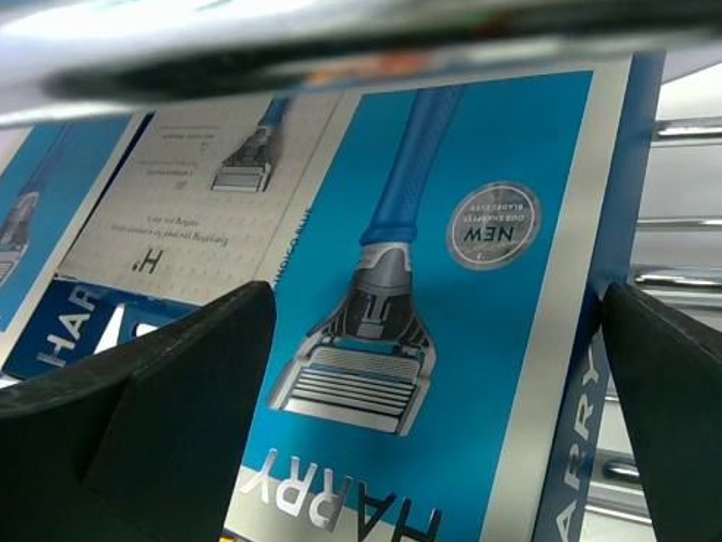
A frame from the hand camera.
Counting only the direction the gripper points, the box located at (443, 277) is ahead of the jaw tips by 1cm.
